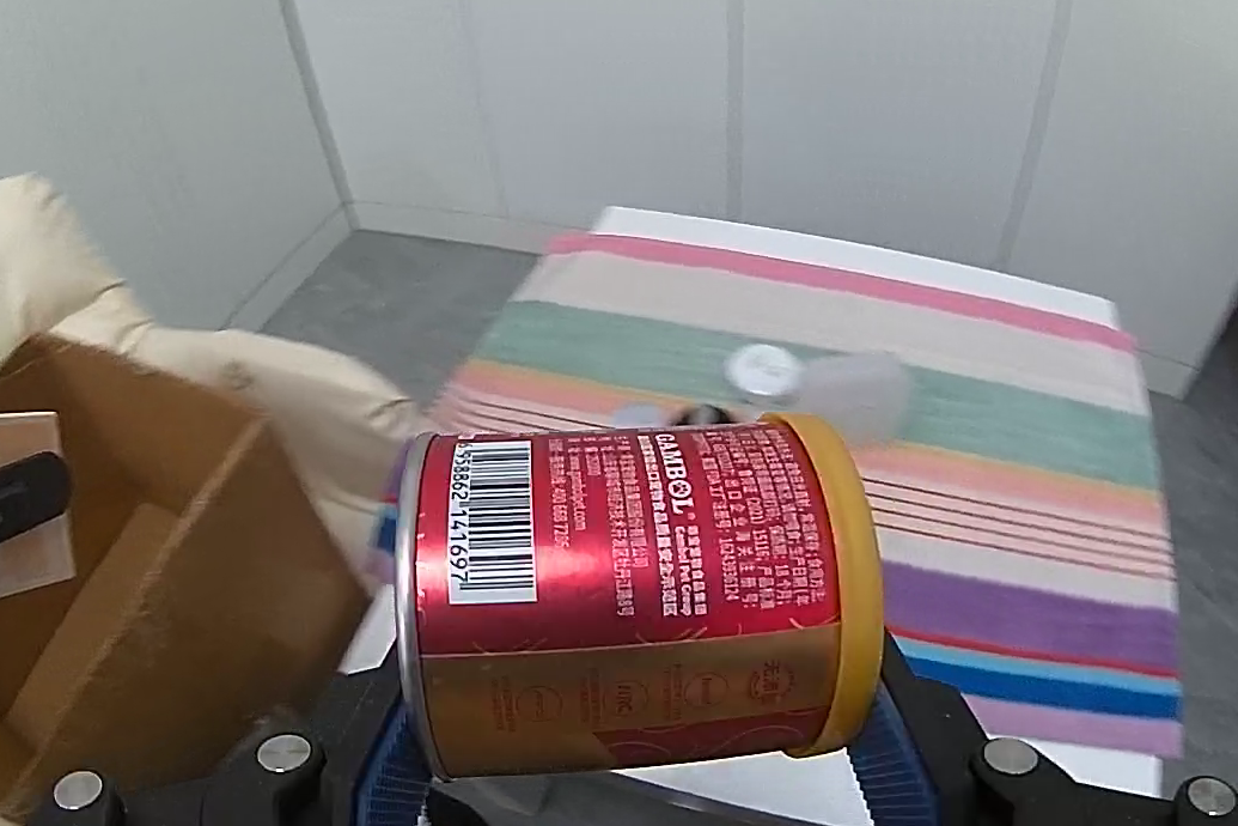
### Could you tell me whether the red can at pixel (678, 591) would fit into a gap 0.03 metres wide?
nope

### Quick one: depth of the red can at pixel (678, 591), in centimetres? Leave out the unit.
9.2

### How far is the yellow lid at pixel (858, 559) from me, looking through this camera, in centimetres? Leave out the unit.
9.4

